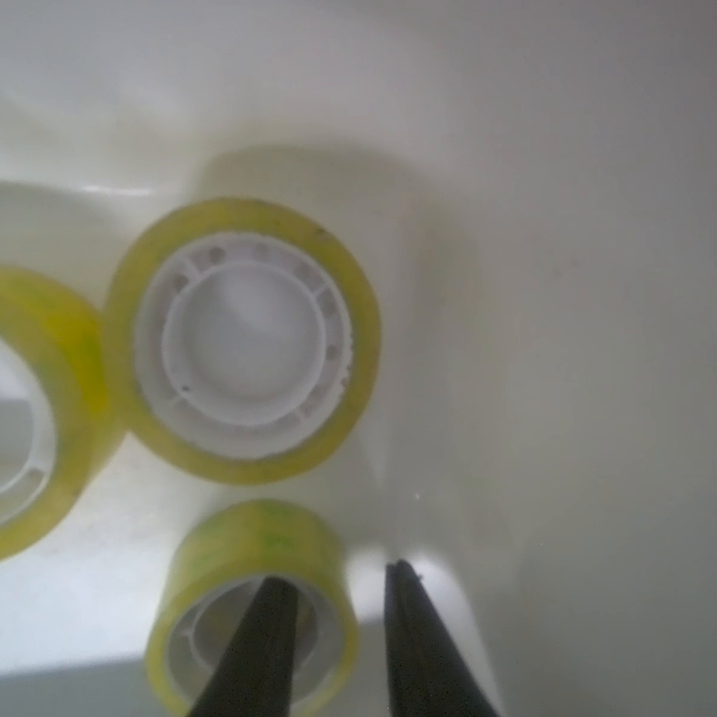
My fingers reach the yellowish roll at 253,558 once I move 17mm to the left, 19mm up and 9mm back.
